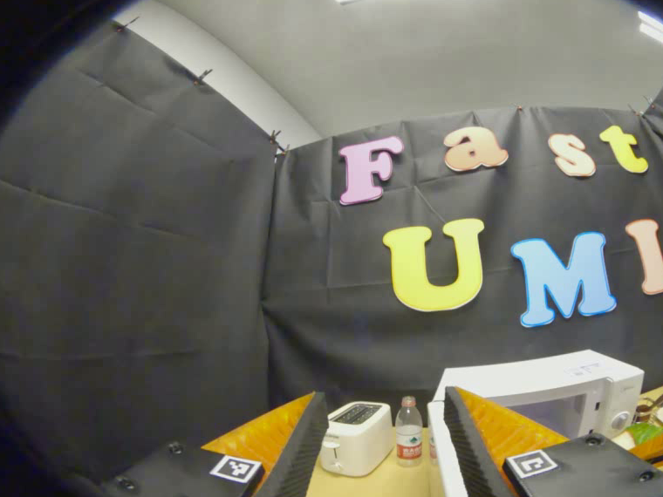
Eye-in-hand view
(1) In this photo, does pixel (452,309) lie less than 2 m from the point the shot was taken from?
Solution: yes
(2) In this photo, does pixel (536,287) lie less than 0.46 m from the point the shot was taken from?
Solution: no
(3) In this photo, does pixel (477,131) lie less than 0.6 m from the point the shot was taken from?
Solution: no
